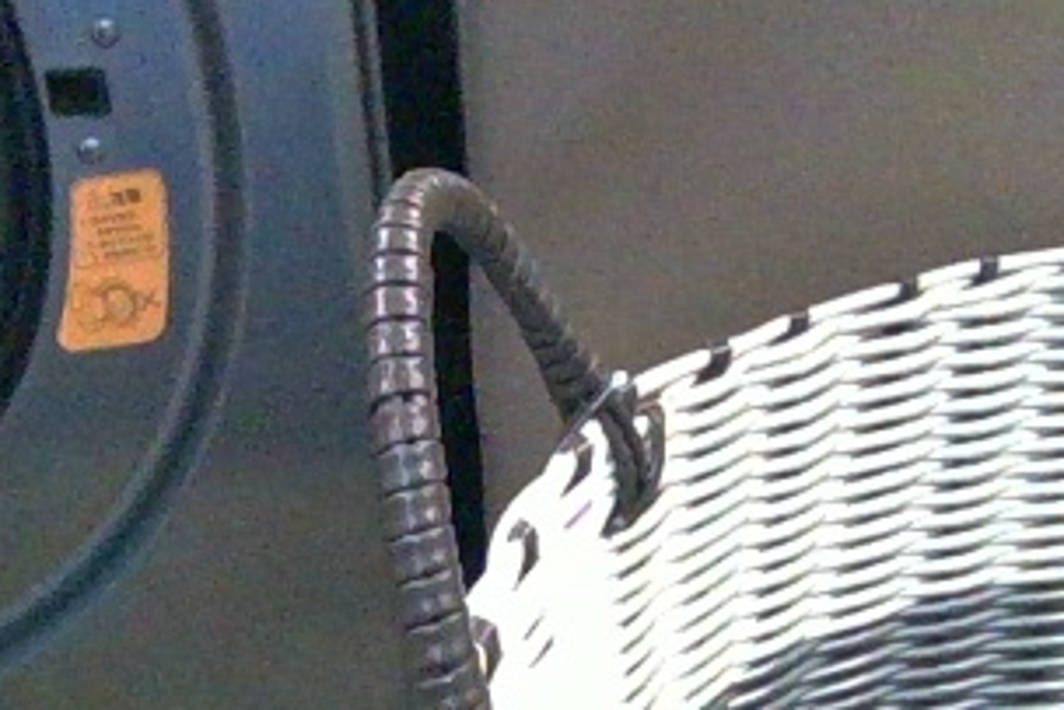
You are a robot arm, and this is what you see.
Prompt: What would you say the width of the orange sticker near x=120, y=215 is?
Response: Around 3.5 centimeters.

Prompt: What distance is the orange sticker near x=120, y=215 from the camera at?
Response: Around 46.6 centimeters.

